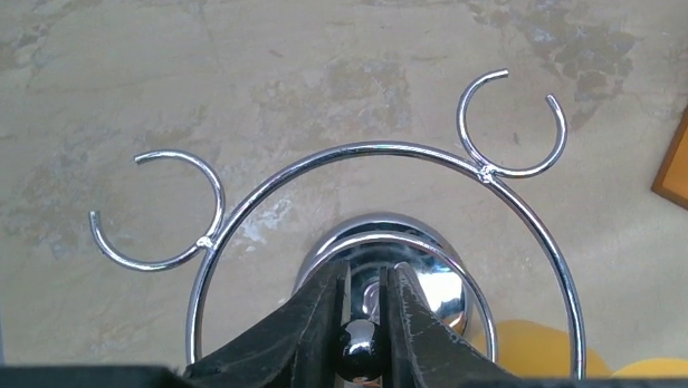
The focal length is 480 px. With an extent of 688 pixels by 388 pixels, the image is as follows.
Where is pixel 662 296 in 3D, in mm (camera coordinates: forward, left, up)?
(385, -273, -88)

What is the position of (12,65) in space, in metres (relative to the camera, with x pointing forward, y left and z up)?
(0.483, 0.314, 0.123)

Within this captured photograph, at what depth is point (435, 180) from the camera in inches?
16.66

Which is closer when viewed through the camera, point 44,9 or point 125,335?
point 125,335

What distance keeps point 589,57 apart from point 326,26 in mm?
253

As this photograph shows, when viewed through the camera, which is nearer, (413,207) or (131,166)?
(413,207)

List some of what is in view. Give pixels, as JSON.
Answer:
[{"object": "chrome rack", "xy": [445, 290]}]

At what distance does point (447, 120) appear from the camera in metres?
0.433

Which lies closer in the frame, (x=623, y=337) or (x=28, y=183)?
(x=623, y=337)

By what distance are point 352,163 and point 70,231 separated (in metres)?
0.255

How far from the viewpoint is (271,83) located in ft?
1.496

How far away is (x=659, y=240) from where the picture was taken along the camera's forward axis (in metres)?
0.394

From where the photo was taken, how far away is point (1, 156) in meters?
0.465

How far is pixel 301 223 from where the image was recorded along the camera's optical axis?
42.6 cm

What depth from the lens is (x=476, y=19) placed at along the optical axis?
0.451 metres

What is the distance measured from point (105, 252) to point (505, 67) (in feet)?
1.298

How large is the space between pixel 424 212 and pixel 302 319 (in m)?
0.335

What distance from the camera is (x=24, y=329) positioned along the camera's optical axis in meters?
0.430
